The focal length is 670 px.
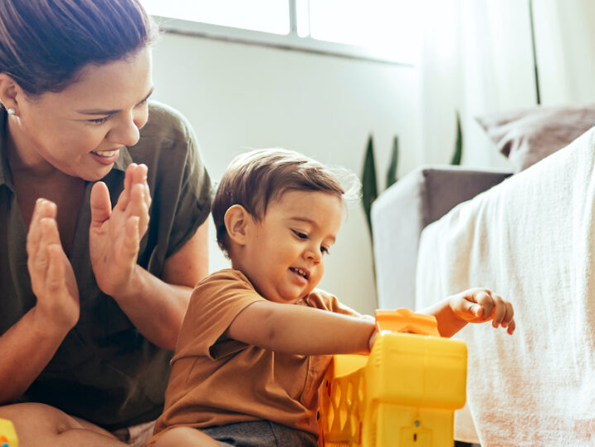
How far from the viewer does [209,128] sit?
7.00 ft

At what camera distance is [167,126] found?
1015 millimetres

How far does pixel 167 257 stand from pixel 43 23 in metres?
0.38

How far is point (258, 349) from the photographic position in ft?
2.69

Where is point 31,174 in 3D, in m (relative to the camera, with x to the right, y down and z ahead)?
(-0.36, -0.07, 0.92)

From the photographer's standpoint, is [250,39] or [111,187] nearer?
[111,187]

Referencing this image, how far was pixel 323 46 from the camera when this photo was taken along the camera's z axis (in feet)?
7.63

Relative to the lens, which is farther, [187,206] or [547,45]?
[547,45]

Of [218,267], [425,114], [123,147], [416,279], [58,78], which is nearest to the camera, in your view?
[58,78]

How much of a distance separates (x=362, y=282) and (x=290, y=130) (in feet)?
1.85

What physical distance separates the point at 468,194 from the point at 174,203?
85 centimetres

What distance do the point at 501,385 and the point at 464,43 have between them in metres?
1.58

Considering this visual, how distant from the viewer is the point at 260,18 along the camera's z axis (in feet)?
7.63

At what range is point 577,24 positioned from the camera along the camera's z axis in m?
2.24

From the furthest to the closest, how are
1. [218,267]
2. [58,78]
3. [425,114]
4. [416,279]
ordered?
[425,114] → [218,267] → [416,279] → [58,78]

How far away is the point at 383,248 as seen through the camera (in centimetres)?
181

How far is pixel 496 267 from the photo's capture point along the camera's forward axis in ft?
3.94

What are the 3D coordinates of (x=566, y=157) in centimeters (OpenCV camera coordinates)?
(43, -10, 107)

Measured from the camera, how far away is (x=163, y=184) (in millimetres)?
1001

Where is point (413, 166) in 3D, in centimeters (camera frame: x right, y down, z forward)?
(41, -20, 240)

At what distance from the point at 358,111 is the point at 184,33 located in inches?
25.3

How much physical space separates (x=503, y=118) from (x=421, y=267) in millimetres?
506
